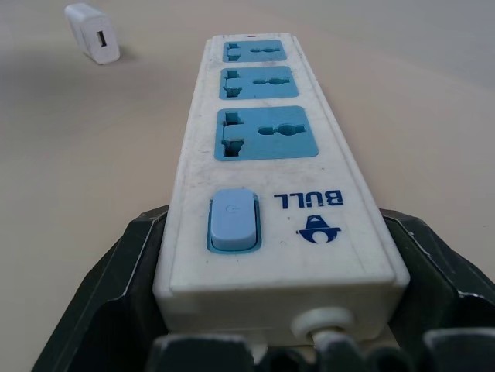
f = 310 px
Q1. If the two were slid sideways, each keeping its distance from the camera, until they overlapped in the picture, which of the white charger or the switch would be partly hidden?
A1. the white charger

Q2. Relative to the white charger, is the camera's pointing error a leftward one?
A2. no

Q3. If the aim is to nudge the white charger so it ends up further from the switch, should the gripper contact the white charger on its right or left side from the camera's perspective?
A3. right

